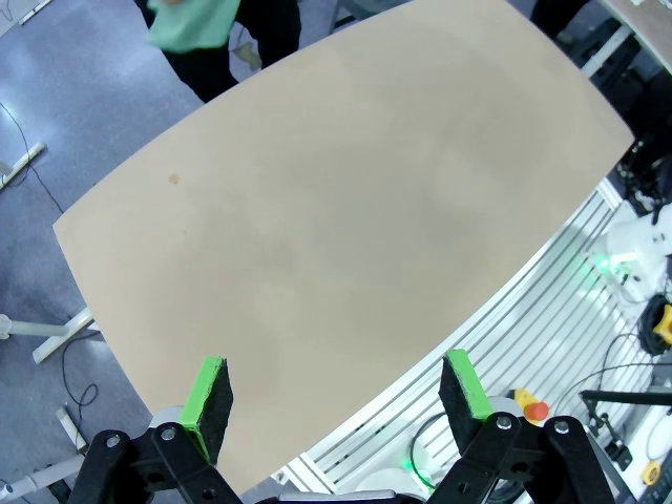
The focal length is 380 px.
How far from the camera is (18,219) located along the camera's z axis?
146.7 centimetres

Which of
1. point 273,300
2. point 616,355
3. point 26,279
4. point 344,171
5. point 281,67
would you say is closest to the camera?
point 273,300

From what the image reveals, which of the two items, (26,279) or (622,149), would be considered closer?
(622,149)

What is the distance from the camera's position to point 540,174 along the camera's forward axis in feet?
2.185

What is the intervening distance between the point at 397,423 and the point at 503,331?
0.954 ft

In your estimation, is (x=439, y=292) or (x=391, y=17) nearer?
(x=439, y=292)

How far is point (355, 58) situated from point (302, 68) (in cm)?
11.0

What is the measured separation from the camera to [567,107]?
713mm

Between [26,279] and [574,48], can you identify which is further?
[574,48]

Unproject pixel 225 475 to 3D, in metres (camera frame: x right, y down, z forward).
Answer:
(-0.176, 0.346, 0.523)

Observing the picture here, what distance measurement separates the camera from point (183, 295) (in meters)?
0.583

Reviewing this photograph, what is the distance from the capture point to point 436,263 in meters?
0.616

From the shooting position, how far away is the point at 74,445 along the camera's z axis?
126.8 centimetres

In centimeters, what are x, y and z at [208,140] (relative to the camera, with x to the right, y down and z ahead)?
(-23.1, -21.5, 64.4)

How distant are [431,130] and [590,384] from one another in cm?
68.1

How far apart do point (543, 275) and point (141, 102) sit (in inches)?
73.84

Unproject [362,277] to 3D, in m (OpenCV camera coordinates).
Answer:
(0.044, 0.031, 0.605)

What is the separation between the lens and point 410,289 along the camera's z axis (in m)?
0.604

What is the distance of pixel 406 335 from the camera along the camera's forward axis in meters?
0.588

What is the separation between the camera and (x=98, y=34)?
5.691ft

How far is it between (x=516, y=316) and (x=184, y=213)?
0.686 meters

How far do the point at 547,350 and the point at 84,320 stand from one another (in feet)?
5.447

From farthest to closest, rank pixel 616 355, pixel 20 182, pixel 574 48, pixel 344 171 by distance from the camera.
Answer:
pixel 574 48 → pixel 20 182 → pixel 616 355 → pixel 344 171
